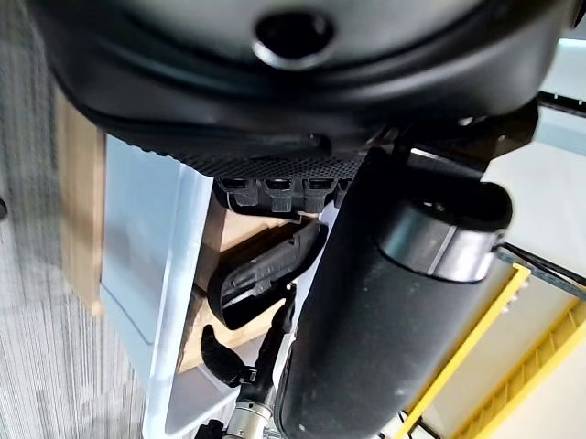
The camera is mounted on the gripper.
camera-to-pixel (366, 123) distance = 0.05 m.
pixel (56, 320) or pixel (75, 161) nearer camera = Pixel (75, 161).
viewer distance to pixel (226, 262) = 0.42 m.
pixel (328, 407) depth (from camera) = 0.09 m.
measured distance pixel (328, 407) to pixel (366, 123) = 0.08 m.
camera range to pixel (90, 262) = 0.52 m.
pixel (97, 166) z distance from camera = 0.47 m.
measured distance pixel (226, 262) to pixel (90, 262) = 0.31 m.
